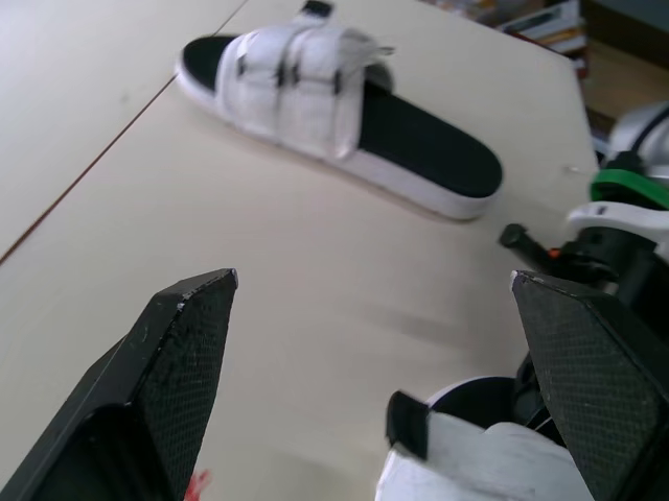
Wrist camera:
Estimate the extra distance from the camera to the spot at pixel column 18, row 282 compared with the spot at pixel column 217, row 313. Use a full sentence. The spot at pixel column 18, row 282 is farther from the camera than the spot at pixel column 217, row 313 by 0.115 m.
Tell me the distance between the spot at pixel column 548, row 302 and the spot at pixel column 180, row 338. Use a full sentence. Between the spot at pixel column 548, row 302 and the spot at pixel column 180, row 338, the distance is 0.073 m.
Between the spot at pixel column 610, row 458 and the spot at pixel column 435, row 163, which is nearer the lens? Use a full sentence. In the depth comparison of the spot at pixel column 435, row 163 and the spot at pixel column 610, row 458, the closer one is the spot at pixel column 610, row 458.
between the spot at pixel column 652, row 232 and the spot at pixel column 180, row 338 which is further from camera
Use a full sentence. Between the spot at pixel column 652, row 232 and the spot at pixel column 180, row 338, the object deeper in the scene is the spot at pixel column 652, row 232.
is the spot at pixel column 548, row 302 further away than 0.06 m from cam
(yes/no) Yes
